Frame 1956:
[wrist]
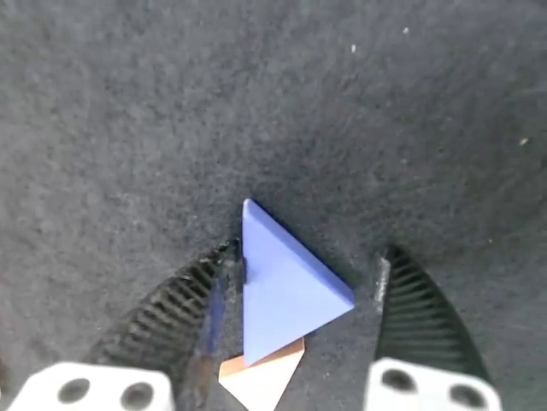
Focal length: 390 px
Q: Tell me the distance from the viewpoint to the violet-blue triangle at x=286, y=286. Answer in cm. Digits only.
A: 11.8
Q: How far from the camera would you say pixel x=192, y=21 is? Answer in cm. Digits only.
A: 8.5
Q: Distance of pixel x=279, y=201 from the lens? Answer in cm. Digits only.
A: 10.8
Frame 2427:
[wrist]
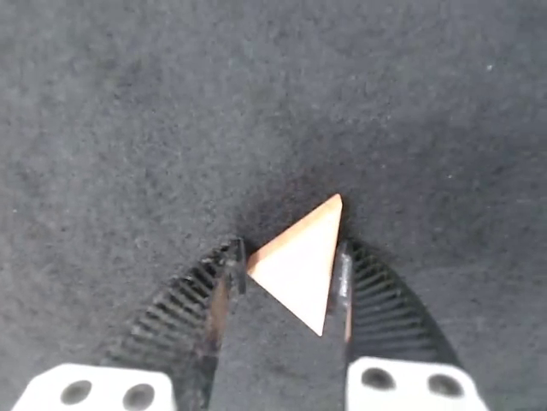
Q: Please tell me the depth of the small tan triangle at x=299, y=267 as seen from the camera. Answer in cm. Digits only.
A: 11.0
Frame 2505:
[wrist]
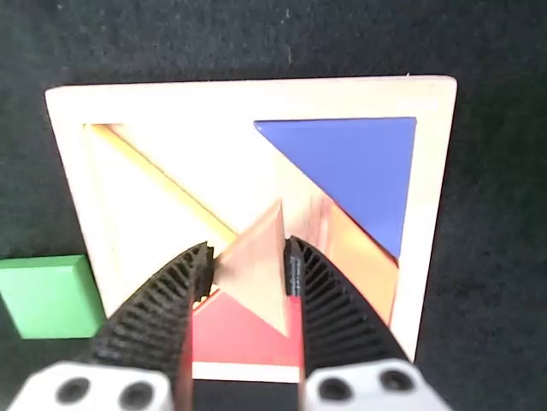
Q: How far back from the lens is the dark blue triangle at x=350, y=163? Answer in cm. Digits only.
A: 12.7
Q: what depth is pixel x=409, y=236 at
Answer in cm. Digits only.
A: 13.6
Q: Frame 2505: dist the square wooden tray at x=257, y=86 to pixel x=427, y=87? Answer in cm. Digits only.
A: 5.1
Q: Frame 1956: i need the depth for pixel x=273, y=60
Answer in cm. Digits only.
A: 8.8
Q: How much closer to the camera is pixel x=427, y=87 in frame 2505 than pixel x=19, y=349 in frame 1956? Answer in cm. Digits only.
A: 3.7
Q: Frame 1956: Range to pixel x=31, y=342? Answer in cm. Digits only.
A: 14.9
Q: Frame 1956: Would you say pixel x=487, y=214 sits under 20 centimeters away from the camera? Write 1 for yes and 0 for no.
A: 1
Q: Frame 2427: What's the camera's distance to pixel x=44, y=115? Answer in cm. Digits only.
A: 10.0
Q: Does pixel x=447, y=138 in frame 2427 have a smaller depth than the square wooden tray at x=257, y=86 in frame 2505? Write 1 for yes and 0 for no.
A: 1
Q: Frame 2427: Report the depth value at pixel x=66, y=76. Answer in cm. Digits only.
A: 9.5
